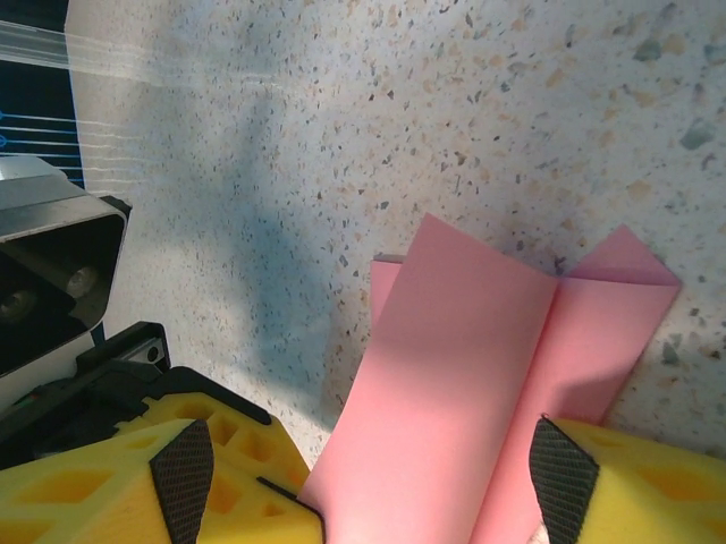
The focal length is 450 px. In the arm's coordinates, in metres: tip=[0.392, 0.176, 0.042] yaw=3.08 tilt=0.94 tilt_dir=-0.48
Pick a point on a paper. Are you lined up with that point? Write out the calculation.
Paper: at (402, 473)
Spot straight below the gripper: (416, 423)
Gap right in the image ≈ -0.004 m
Gap up in the image ≈ -0.013 m
Image right, in the arm's axes = (cos(yaw), sin(yaw)) = (cos(3.08), sin(3.08)) = (-0.998, 0.062)
Image up, in the arm's axes = (-sin(yaw), cos(yaw)) = (-0.062, -0.998)
Move = gap right * image right + gap up * image up = -0.004 * (-0.998, 0.062) + (-0.013) * (-0.062, -0.998) = (0.005, 0.013) m
New position = tip + move = (0.392, 0.176) + (0.005, 0.013) = (0.397, 0.189) m
Length of the move = sqrt(0.005^2 + 0.013^2) = 0.014 m
Lined up (within 0.02 m)? 0.014 < 0.02, so yes
